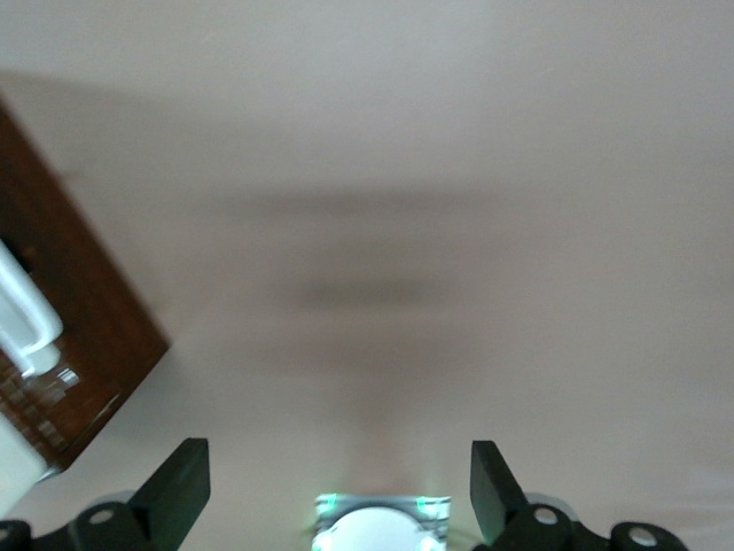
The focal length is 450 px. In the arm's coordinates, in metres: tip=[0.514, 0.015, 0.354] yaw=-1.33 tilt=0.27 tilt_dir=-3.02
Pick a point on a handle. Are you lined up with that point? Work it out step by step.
Handle: at (23, 312)
Where the gripper would land: (366, 191)
Gap right in the picture ≈ -0.278 m
Gap up in the picture ≈ -0.055 m
Picture right, in the arm's axes = (cos(yaw), sin(yaw)) = (cos(-1.33), sin(-1.33)) = (0.238, -0.971)
Picture up, in the arm's axes = (-sin(yaw), cos(yaw)) = (0.971, 0.238)
Move = gap right × picture right + gap up × picture up = -0.278 × (0.238, -0.971) + (-0.055) × (0.971, 0.238) = (-0.120, 0.257) m
Target = tip + move = (0.514, 0.015) + (-0.120, 0.257) = (0.394, 0.272) m
Distance to move = √((-0.120)² + 0.257²) = 0.284 m
Lined up (within 0.02 m)? 0.284 ≥ 0.02, so no
